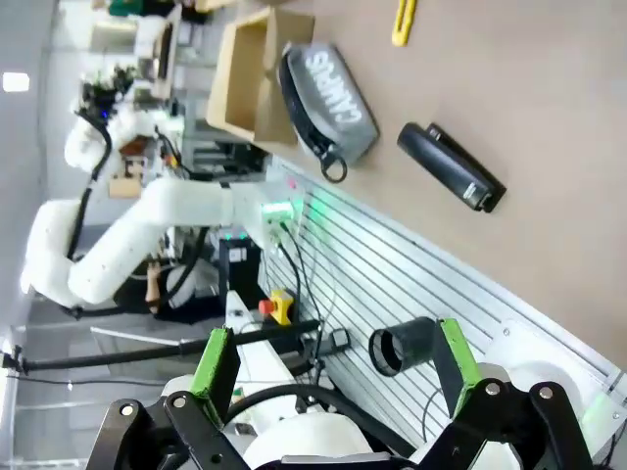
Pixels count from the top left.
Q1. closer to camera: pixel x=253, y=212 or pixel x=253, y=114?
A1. pixel x=253, y=114

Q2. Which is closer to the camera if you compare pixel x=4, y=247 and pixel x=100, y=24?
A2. pixel x=4, y=247

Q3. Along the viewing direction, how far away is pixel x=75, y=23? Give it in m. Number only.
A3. 3.76

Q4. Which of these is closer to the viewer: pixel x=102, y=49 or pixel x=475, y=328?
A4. pixel x=475, y=328

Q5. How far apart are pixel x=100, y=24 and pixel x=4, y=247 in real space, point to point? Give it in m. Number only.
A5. 3.56

